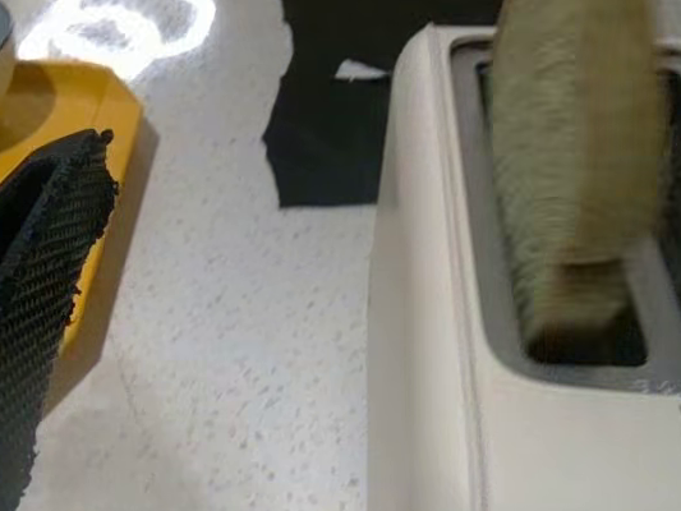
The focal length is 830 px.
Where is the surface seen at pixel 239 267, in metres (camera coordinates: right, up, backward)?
(-0.054, -0.006, -0.435)

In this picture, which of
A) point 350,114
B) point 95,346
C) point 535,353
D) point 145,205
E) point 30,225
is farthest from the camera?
point 350,114

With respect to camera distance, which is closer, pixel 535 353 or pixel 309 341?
pixel 535 353

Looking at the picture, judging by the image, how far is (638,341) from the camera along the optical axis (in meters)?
0.210

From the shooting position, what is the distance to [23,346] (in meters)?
0.094

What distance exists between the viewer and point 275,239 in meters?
0.452

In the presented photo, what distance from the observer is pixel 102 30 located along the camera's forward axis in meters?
0.590

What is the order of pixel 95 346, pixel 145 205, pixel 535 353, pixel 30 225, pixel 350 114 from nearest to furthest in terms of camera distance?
pixel 30 225 → pixel 535 353 → pixel 95 346 → pixel 145 205 → pixel 350 114

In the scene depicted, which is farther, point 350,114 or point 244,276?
point 350,114

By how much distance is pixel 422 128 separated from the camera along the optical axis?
259 millimetres

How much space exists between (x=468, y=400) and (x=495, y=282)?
0.038 m

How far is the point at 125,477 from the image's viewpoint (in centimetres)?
35.0

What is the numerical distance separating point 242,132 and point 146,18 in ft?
0.513

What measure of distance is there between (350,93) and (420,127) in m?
0.299

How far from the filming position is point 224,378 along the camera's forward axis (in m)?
0.387

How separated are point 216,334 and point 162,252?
0.064 metres

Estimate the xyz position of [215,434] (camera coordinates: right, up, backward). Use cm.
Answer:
(-5.5, -7.9, -36.5)

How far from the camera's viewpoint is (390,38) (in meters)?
0.597

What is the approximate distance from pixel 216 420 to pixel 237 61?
289mm

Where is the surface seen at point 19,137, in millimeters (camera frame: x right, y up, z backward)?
(-197, 72, -497)

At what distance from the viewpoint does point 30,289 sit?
0.096 m

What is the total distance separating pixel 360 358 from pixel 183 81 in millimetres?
255
